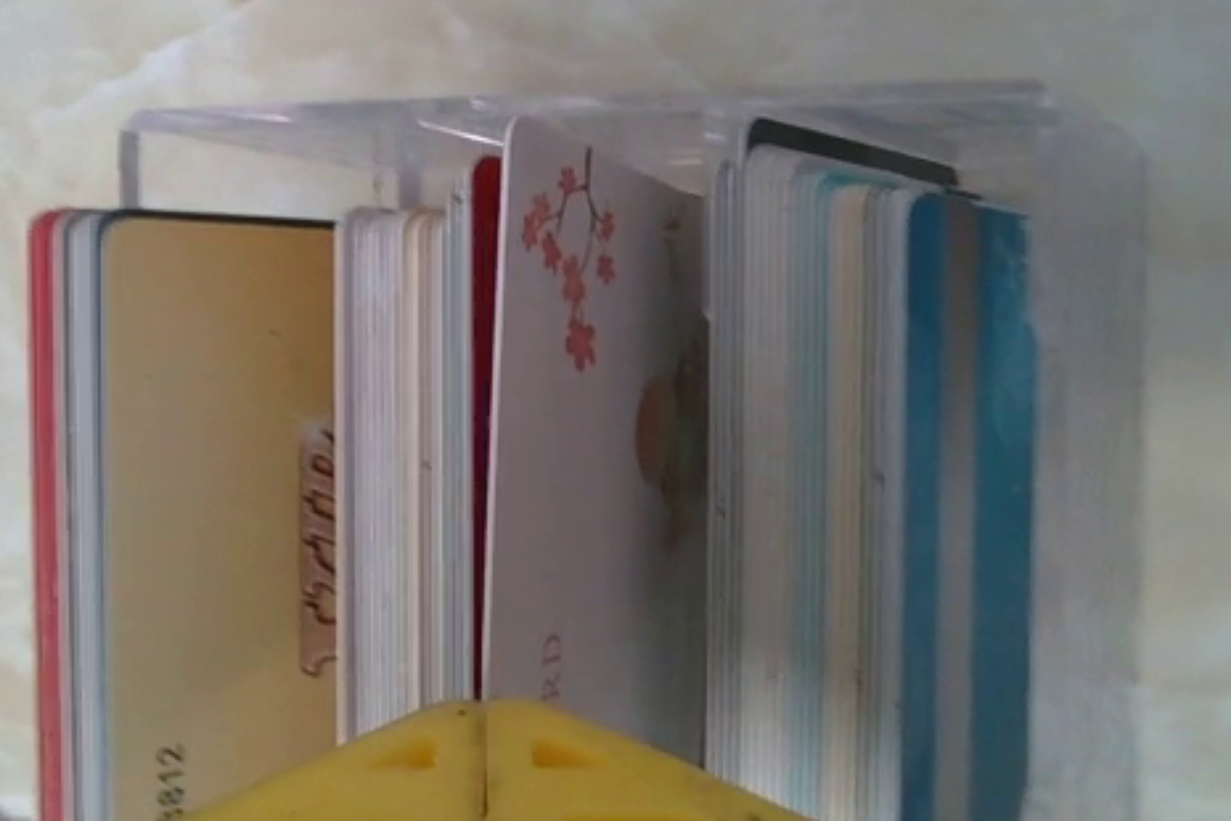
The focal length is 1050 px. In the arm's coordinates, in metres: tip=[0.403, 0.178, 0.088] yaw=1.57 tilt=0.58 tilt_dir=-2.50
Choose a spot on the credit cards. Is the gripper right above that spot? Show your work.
Credit cards: pixel (403, 483)
Spot straight below the gripper: (662, 584)
Offset right in the image ≈ -0.012 m
Offset up in the image ≈ 0.023 m
Image right, in the arm's axes = (cos(yaw), sin(yaw)) = (cos(1.57), sin(1.57)) = (0.001, 1.000)
Image up, in the arm's axes = (-sin(yaw), cos(yaw)) = (-1.000, 0.001)
Move = offset right × image right + offset up × image up = -0.012 × (0.001, 1.000) + 0.023 × (-1.000, 0.001) = (-0.023, -0.012) m
Target = tip + move = (0.403, 0.178) + (-0.023, -0.012) = (0.380, 0.166) m
Distance to move = √((-0.023)² + (-0.012)²) = 0.026 m
Lined up (within 0.02 m)? 0.026 ≥ 0.02, so no
